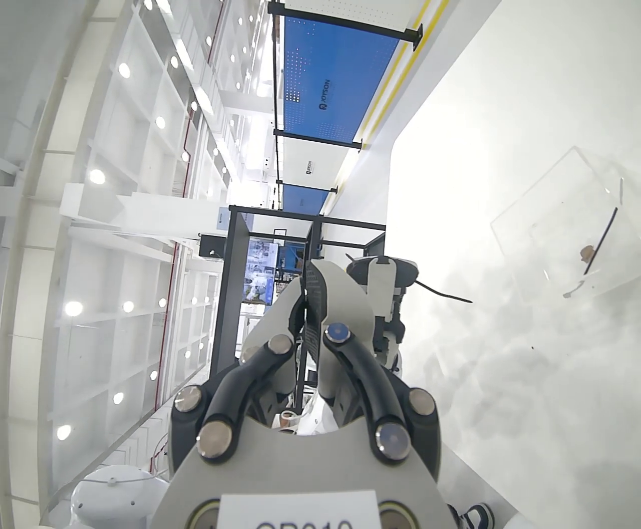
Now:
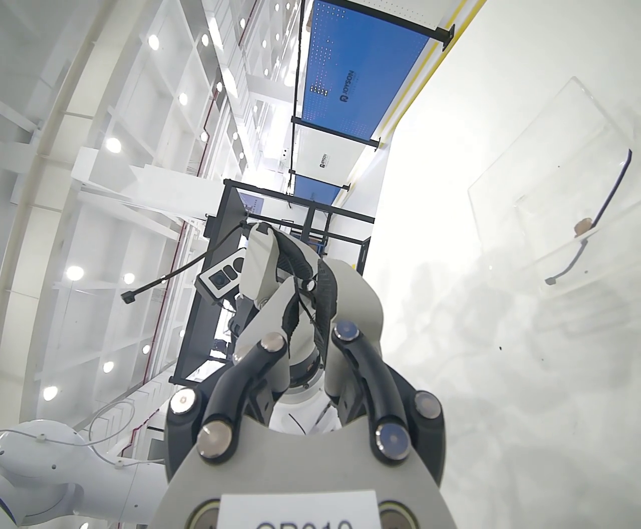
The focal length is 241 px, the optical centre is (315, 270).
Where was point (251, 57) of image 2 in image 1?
[222, 73]
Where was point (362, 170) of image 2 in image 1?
[348, 172]
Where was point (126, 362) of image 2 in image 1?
[136, 391]
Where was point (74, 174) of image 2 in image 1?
[62, 210]
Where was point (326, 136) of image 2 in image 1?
[310, 144]
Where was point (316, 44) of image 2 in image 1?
[290, 59]
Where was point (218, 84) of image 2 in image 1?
[192, 103]
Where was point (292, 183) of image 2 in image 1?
[279, 192]
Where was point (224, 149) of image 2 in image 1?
[206, 166]
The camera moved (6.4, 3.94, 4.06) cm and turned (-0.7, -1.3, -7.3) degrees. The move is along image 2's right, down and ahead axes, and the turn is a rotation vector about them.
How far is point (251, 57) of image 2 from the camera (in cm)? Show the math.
In image 1: (222, 73)
Lens distortion: too large to triangulate
Depth by eye: about 472.2 cm
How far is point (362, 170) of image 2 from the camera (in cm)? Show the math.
In image 1: (348, 172)
Lens distortion: small
With the camera's turn undone = (348, 172) rotated by (0.7, 1.3, 7.3) degrees = (366, 174)
Shift in x = 366 - 362 = 4 px, too small to triangulate
Depth by eye: about 428.0 cm
